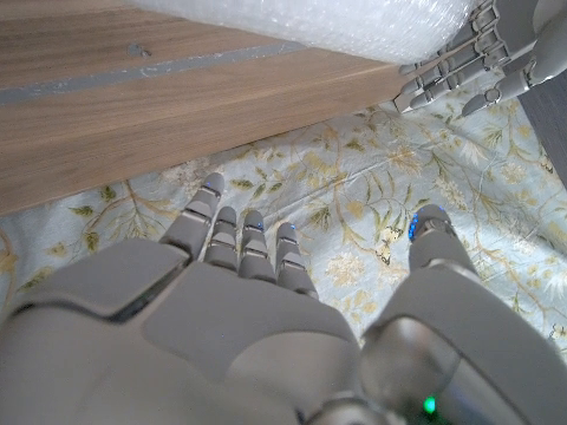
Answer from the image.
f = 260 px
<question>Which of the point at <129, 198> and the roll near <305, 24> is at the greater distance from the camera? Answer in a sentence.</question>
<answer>Of the point at <129, 198> and the roll near <305, 24>, the one sitting further away is the point at <129, 198>.</answer>
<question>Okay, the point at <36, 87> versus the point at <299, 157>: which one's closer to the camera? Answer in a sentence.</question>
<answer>The point at <36, 87> and the point at <299, 157> differ in depth, and the closer of them is the point at <36, 87>.</answer>
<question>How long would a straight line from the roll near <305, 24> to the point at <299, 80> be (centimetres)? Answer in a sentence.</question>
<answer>As the crow flies, the roll near <305, 24> to the point at <299, 80> is 31.1 cm.</answer>
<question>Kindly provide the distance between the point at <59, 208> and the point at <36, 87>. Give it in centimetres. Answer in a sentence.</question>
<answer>The point at <59, 208> and the point at <36, 87> are 28.0 cm apart.</answer>
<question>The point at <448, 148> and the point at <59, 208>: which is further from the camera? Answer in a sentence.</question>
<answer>Given the point at <448, 148> and the point at <59, 208>, the farther one from the lens is the point at <448, 148>.</answer>
